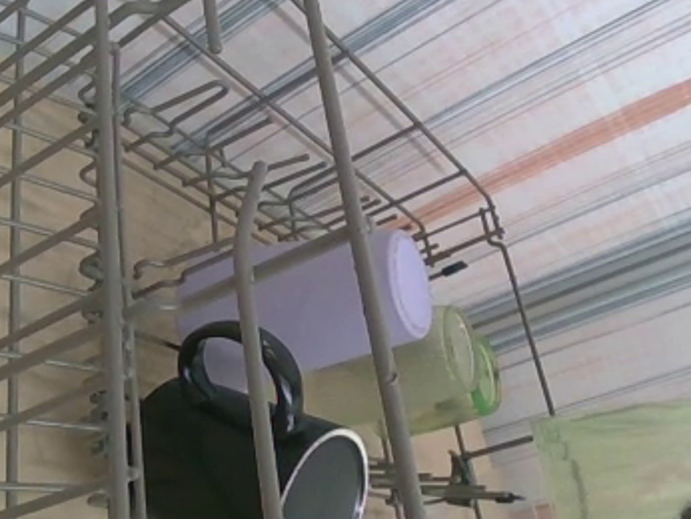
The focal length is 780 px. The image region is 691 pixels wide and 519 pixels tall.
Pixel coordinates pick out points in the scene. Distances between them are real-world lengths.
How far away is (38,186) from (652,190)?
670 mm

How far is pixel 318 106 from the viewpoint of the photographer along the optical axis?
0.641m

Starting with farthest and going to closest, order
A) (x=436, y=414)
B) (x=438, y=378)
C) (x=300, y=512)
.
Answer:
(x=436, y=414) > (x=438, y=378) > (x=300, y=512)

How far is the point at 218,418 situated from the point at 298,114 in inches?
13.47

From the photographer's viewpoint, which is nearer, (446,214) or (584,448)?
(584,448)

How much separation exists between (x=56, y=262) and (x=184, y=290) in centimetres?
7.3

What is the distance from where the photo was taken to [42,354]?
0.242m

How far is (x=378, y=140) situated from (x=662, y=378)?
0.501 meters

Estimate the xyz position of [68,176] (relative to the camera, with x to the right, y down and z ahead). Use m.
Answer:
(-0.169, -0.050, 0.463)

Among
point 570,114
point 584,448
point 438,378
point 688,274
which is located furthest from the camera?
point 688,274

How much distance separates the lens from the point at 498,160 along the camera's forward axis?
0.769 metres

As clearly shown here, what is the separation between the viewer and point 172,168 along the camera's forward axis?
550 millimetres

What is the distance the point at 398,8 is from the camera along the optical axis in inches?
22.31

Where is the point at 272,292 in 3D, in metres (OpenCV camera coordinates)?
(-0.040, 0.018, 0.422)

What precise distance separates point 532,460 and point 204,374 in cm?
71.9

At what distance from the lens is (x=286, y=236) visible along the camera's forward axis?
25.18 inches

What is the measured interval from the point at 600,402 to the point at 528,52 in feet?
1.681

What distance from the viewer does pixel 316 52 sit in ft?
0.750

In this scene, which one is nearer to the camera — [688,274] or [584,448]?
[584,448]

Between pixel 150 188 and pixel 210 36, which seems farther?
pixel 150 188

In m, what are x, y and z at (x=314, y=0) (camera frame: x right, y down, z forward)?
(-0.010, -0.078, 0.237)

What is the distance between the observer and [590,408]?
98.5 centimetres

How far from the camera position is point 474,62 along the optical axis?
0.635 meters
